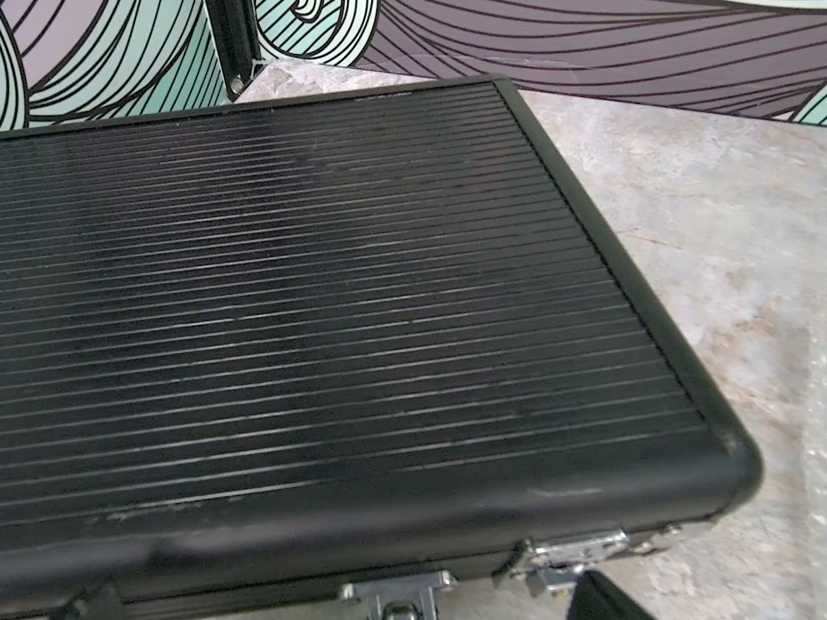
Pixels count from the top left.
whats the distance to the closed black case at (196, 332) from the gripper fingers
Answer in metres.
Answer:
0.093
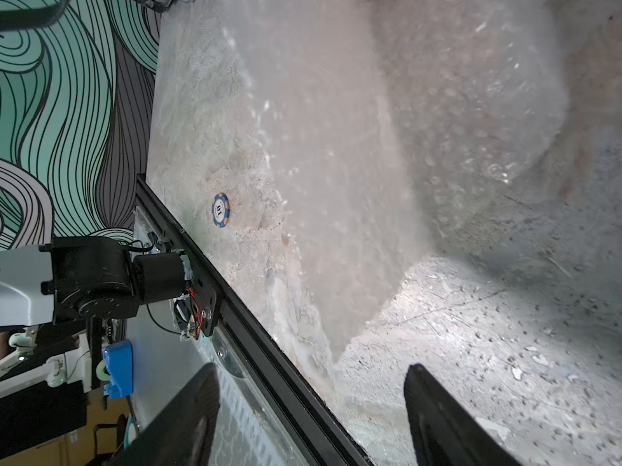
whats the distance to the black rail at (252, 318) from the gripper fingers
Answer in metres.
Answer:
0.203
